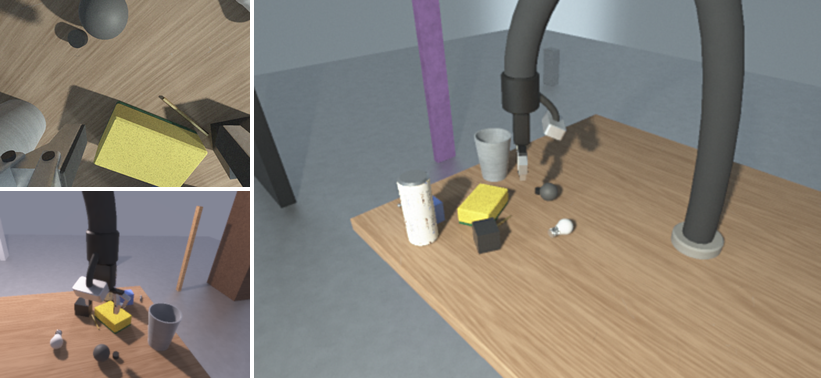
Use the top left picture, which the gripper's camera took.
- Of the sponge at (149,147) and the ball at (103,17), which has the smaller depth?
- The ball.
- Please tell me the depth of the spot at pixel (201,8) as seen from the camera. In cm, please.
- 15.0 cm.
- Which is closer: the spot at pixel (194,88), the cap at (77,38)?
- The cap at (77,38).
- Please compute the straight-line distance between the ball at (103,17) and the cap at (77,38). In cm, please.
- 4.4 cm.
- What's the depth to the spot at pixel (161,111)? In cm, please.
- 19.3 cm.
